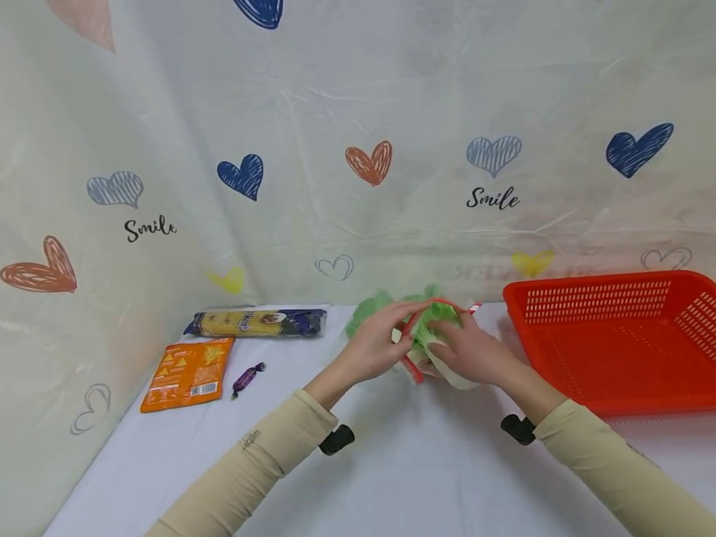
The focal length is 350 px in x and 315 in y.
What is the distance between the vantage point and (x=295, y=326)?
700mm

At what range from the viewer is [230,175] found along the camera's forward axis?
606mm

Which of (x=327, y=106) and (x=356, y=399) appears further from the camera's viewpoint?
(x=356, y=399)

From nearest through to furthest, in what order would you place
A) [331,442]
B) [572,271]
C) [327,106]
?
[331,442], [327,106], [572,271]

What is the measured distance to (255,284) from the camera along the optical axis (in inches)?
30.30

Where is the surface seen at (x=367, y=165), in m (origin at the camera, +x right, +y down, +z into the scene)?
(0.016, -0.186, 0.570)

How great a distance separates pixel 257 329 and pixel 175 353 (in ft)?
0.511

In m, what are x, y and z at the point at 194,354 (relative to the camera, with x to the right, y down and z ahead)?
(-0.307, 0.181, 0.695)

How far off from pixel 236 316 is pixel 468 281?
0.486 m

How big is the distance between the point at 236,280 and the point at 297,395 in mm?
434

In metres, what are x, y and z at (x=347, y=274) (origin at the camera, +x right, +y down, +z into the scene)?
(-0.021, 0.015, 0.740)

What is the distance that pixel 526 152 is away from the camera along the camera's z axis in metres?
0.516

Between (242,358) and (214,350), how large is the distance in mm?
60

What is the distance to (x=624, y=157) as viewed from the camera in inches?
19.42

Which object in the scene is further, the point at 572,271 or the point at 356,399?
the point at 572,271

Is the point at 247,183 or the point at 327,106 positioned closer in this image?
the point at 327,106

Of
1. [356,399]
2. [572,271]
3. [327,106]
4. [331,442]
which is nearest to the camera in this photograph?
[331,442]

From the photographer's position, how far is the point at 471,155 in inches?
21.27

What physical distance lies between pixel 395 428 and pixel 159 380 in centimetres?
43.2

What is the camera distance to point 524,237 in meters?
0.618

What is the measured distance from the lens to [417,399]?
1.843ft

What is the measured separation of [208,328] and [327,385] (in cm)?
44.0

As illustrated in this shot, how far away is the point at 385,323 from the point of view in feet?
1.363
